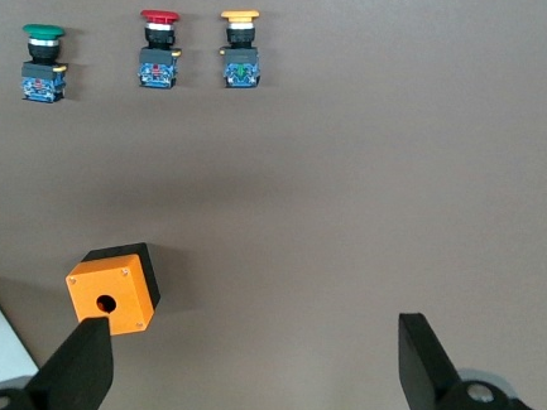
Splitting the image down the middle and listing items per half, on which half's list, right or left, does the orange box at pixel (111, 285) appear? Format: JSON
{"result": "left"}
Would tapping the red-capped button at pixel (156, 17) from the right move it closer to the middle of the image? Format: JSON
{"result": "no"}
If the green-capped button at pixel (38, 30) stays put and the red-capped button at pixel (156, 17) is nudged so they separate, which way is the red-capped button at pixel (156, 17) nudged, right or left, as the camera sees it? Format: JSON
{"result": "right"}
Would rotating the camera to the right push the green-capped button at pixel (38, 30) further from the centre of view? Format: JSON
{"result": "yes"}
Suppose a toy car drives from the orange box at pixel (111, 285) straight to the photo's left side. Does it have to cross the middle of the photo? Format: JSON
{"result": "no"}
